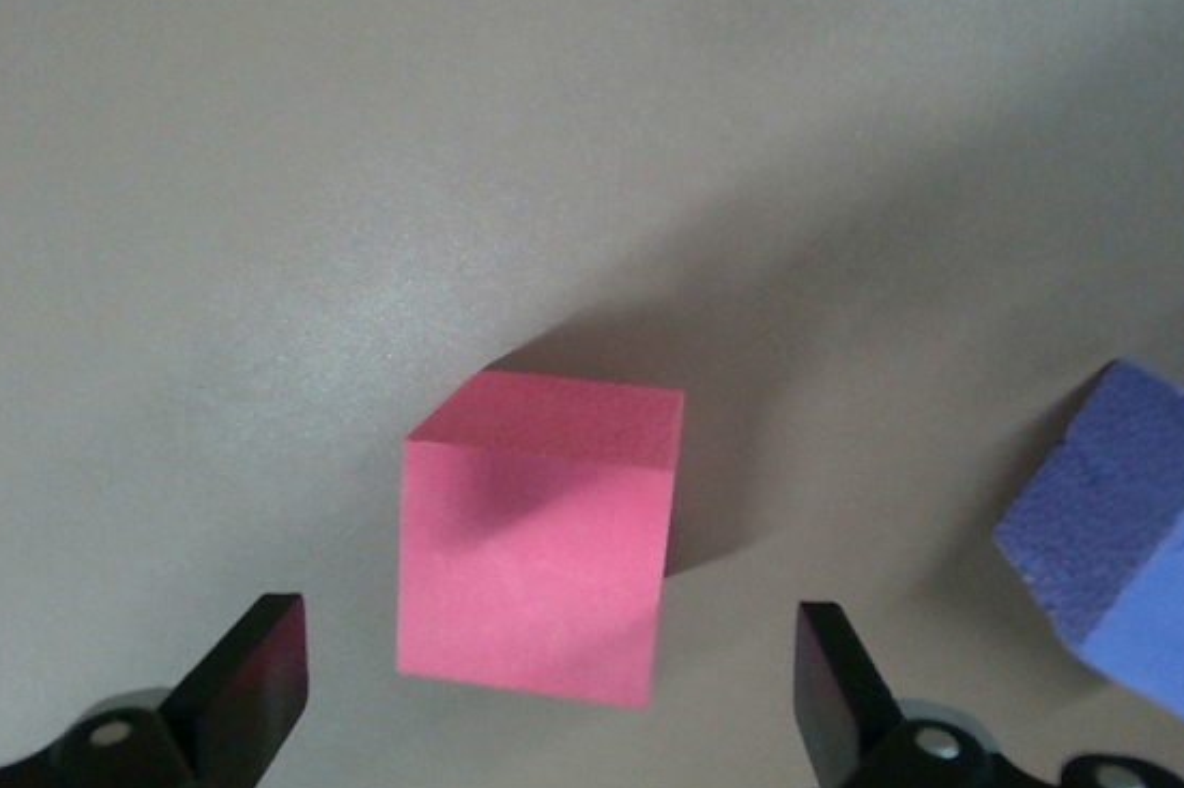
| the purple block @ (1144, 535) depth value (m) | 0.175 |
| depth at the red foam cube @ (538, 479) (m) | 0.182 |
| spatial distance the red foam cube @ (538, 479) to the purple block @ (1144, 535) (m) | 0.130 |
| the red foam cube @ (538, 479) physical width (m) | 0.059 |
